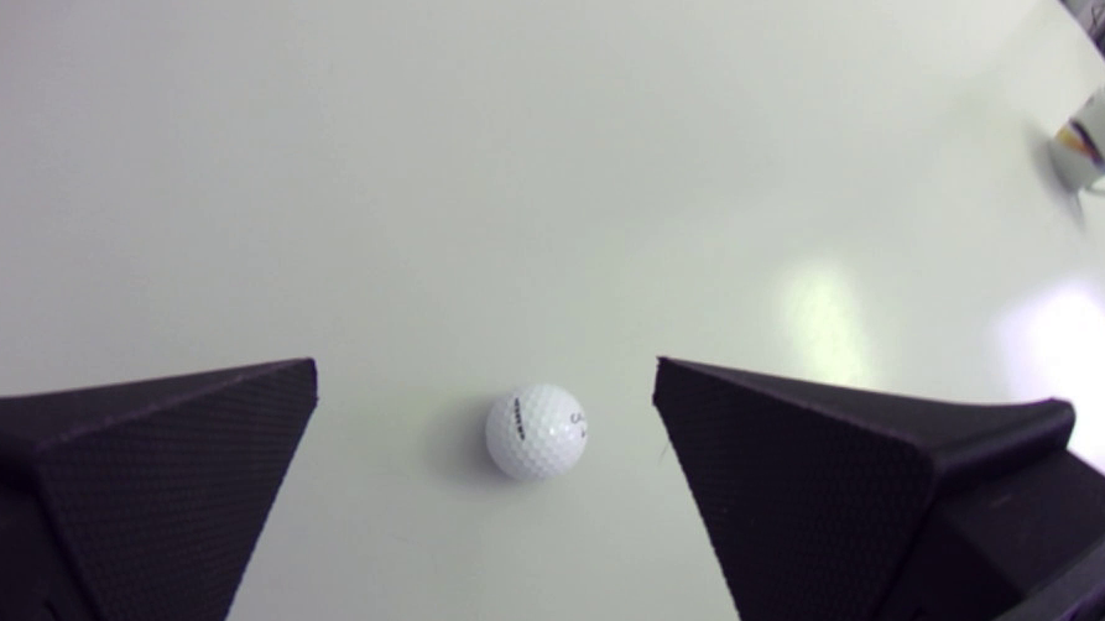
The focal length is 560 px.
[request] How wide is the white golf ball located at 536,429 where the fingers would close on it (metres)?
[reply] 0.041 metres
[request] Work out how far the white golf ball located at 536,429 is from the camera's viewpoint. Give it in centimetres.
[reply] 21.4 centimetres
